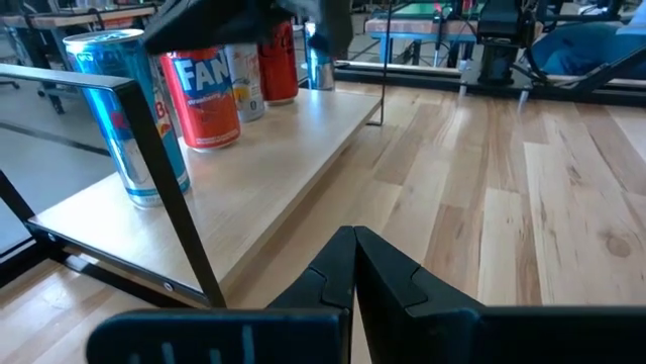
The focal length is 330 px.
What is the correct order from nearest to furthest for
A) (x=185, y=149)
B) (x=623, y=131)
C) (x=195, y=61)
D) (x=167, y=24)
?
(x=167, y=24) → (x=195, y=61) → (x=185, y=149) → (x=623, y=131)

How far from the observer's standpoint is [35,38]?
9.446ft

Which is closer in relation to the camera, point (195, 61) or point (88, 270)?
point (88, 270)

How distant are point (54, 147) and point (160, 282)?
3.045 metres

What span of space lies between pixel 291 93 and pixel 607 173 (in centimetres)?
41.9

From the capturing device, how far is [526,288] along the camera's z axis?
251mm

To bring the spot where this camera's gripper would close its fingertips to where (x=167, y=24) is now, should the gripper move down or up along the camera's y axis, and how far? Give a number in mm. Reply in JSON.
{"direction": "up", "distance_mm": 116}

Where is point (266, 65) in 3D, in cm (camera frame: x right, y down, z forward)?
(-8.1, -16.7, 45.4)

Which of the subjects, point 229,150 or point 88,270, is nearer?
point 88,270

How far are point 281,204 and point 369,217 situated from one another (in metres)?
0.099

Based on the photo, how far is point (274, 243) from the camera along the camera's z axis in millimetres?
306

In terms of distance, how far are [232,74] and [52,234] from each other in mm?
249

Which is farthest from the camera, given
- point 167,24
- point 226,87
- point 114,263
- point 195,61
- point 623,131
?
point 623,131

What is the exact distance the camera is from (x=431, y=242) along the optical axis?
29.8 centimetres

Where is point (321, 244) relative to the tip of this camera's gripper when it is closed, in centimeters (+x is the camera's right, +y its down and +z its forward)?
(-1.3, 3.5, 19.3)

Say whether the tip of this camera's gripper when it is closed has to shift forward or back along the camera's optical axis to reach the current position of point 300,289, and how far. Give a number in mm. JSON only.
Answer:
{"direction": "back", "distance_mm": 45}

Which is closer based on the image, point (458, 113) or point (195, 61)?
point (195, 61)

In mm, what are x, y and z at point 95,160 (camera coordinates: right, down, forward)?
(-1618, -178, 2282)

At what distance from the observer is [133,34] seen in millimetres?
243

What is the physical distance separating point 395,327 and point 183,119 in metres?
0.346

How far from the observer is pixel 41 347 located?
225 mm

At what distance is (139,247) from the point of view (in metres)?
0.239

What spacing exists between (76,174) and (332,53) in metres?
2.532

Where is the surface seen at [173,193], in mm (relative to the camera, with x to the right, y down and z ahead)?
(-73, 4, 156)

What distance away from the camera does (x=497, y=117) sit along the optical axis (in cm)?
53.7

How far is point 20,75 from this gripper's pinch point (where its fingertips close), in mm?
169

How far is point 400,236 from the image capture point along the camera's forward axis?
12.12 inches
